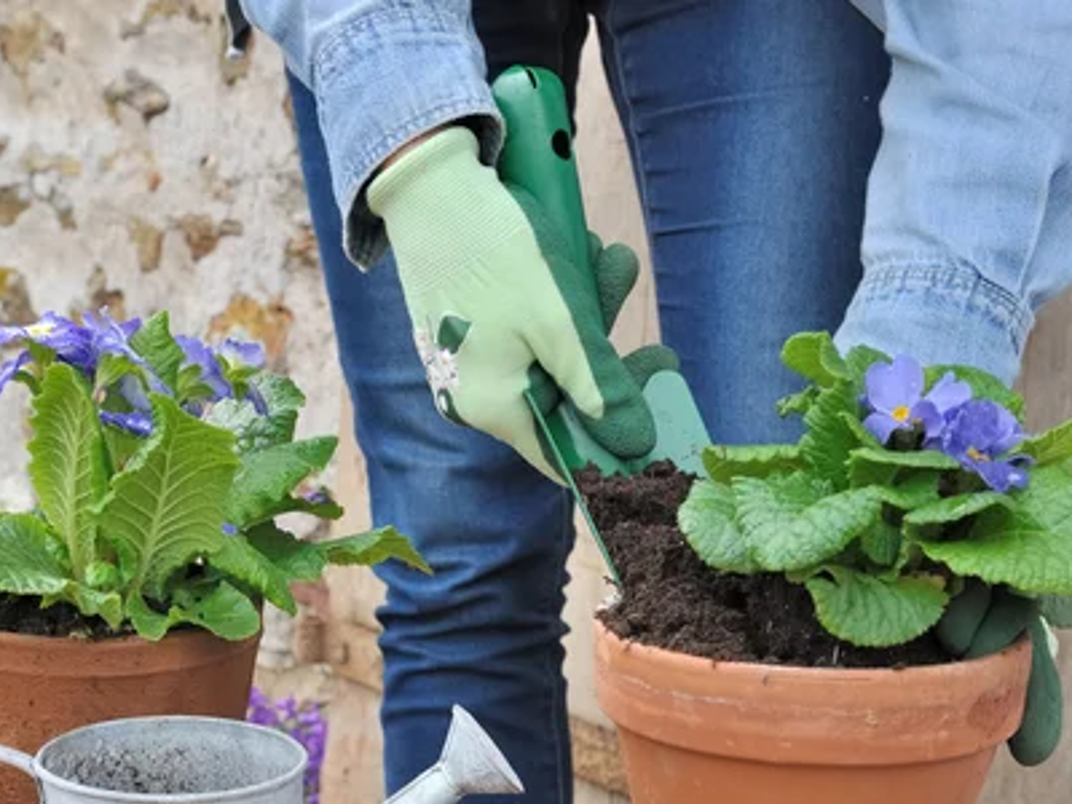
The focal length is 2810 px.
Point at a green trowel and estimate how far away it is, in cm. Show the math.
Pixel: (564, 202)
Endpoints: (515, 68), (612, 577)
Size in pixels = sqrt((612 - 515)^2 + (577 - 68)^2) = 518 px
Actual size ≈ 22.6 cm
Distance from the camera = focal length * actual size / size in pixels = 2810 * 22.6 / 518 = 122.6 cm
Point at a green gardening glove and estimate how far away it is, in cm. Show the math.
Pixel: (502, 301)
Endpoints: (406, 154), (620, 456)
Size in pixels = sqrt((620 - 406)^2 + (456 - 154)^2) = 370 px
Actual size ≈ 16.0 cm
Distance from the camera = focal length * actual size / size in pixels = 2810 * 16.0 / 370 = 121.5 cm
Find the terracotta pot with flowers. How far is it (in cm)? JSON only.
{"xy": [103, 550], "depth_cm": 120.0}
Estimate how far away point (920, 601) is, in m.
1.050
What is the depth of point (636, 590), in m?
1.118
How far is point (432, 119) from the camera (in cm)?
121.0
